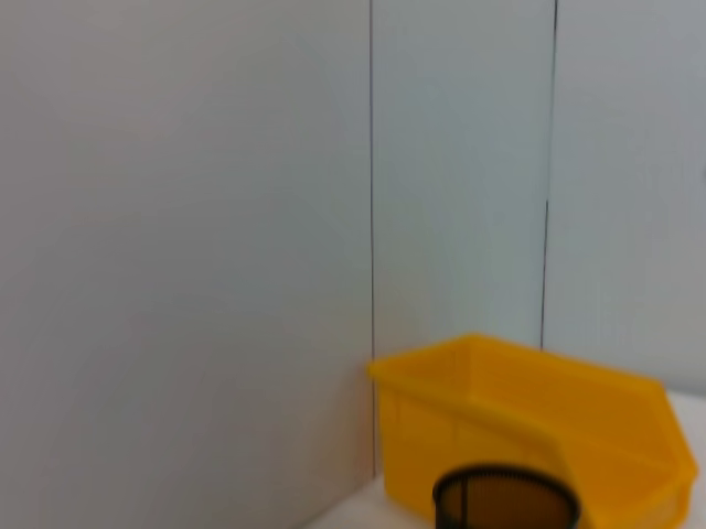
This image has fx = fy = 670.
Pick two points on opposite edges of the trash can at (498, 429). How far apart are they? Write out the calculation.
Actual span ≈ 23.5 cm
Endpoints: (379, 424), (685, 439)
Span in pixels = √((685 − 379)² + (439 − 424)²) = 306 px
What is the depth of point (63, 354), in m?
0.370
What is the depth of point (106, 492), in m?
0.401
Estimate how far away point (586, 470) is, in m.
0.567
